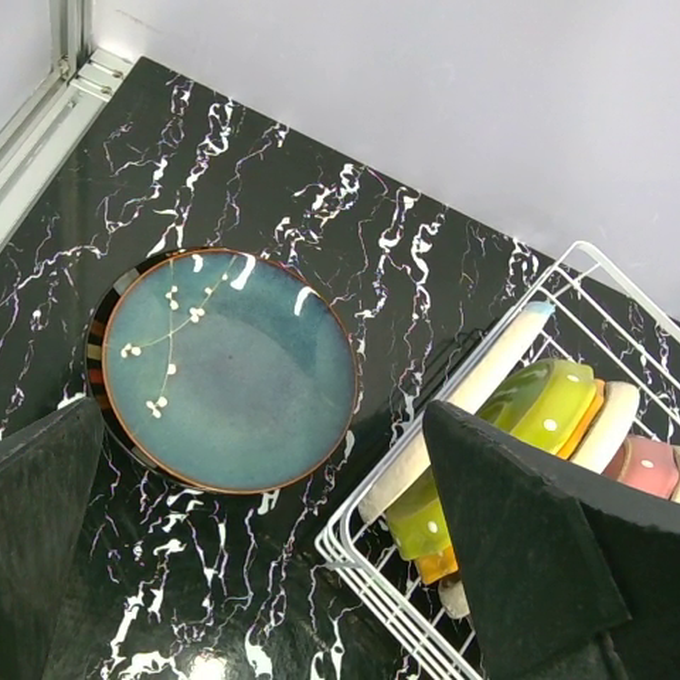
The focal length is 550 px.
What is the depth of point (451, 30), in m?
0.499
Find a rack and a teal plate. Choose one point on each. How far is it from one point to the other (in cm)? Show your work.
Rack: pixel (594, 322), depth ≈ 66.6 cm
Teal plate: pixel (230, 360), depth ≈ 47.5 cm
Gap across the image ≈ 42.9 cm
Depth gap = 66.6 - 47.5 = 19.1 cm
Distance = sqrt(gap across the image^2 + depth gap^2) = sqrt(42.9^2 + 19.1^2) = 47.0 cm
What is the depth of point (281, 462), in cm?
43.8
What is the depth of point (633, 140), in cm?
53.6
